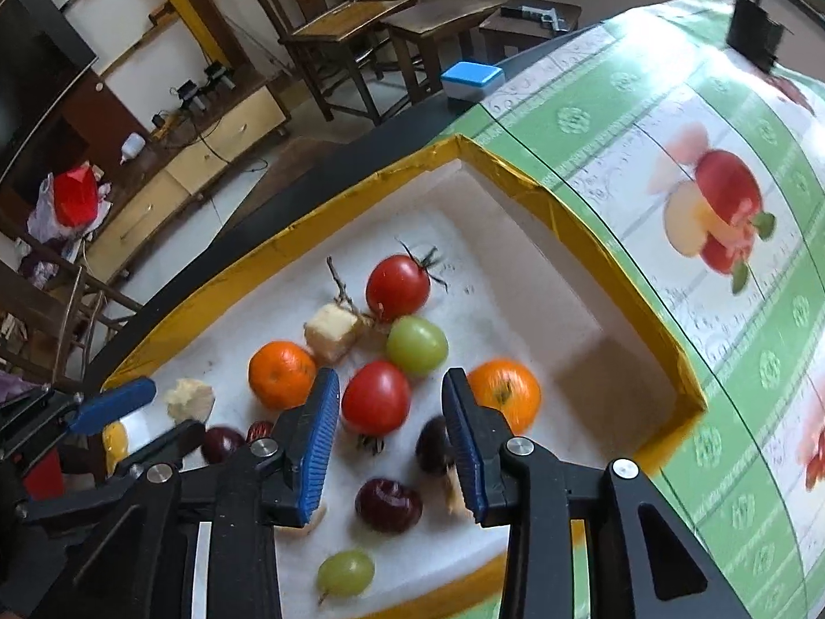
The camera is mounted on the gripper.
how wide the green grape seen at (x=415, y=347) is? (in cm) 2.7
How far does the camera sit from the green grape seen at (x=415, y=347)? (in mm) 156
